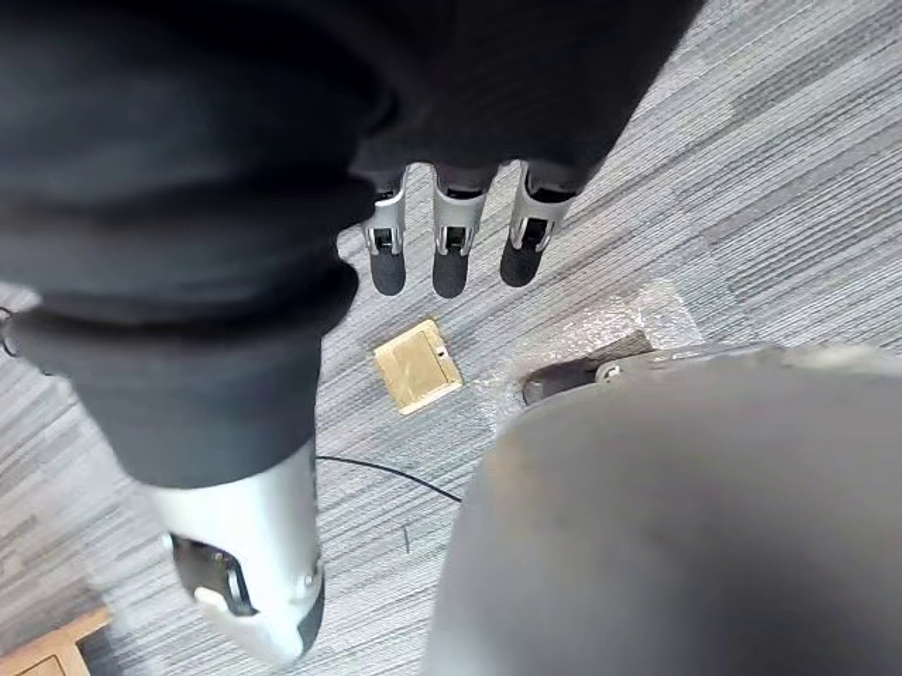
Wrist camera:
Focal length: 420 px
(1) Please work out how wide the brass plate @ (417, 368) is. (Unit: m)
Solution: 0.108 m.
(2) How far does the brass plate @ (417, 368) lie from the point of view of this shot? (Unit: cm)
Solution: 63.2 cm.
